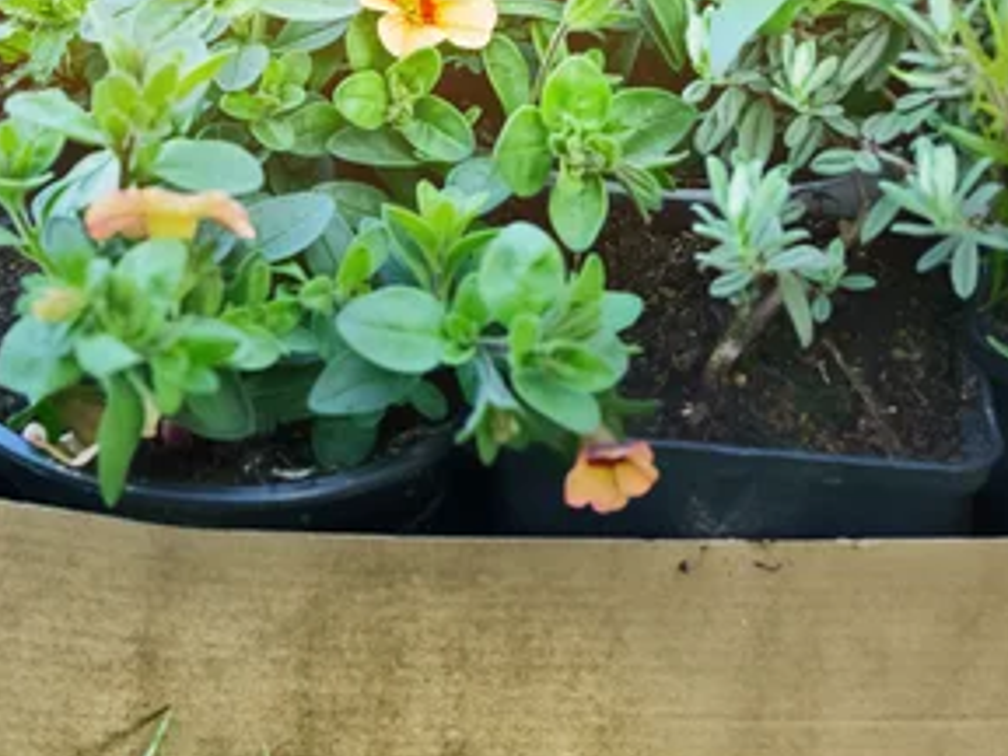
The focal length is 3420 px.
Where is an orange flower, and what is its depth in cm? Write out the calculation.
Pixel: (166, 215)
Opposite edges: (85, 215), (246, 215)
Size in pixels = 246 - 85 = 161 px
Physical size ~ 3.3 cm
Depth = focal length * physical size / size in pixels = 3420 * 3.3 / 161 = 70.1 cm
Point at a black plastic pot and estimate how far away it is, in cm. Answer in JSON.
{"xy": [264, 509], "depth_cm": 73.4}
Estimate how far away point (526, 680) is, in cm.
74.8
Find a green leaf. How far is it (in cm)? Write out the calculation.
Pixel: (117, 435)
Opposite edges: (113, 505), (124, 376)
Size in pixels = sqrt((124 - 113)**2 + (505 - 376)**2) = 129 px
Physical size ~ 2.6 cm
Depth = focal length * physical size / size in pixels = 3420 * 2.6 / 129 = 68.9 cm
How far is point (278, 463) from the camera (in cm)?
74.8
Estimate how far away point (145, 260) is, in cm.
69.1
